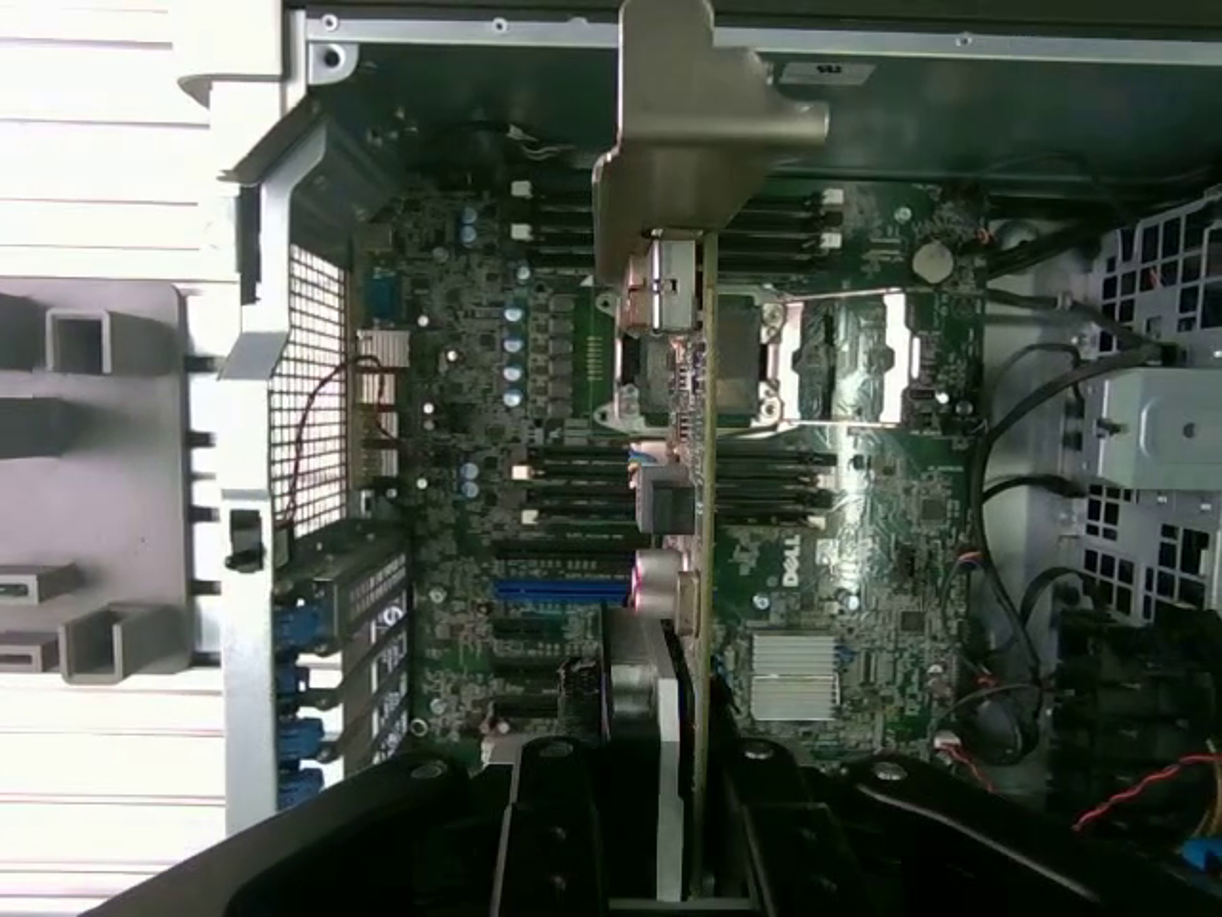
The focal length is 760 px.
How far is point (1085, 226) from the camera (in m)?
0.38
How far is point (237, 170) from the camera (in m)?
0.23
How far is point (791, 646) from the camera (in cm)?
37.9
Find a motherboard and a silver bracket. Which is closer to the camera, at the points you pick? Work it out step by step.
Motherboard: pixel (516, 402), depth ≈ 36.5 cm
Silver bracket: pixel (707, 125), depth ≈ 8.9 cm
Comparison: 8.9 < 36.5
Answer: silver bracket
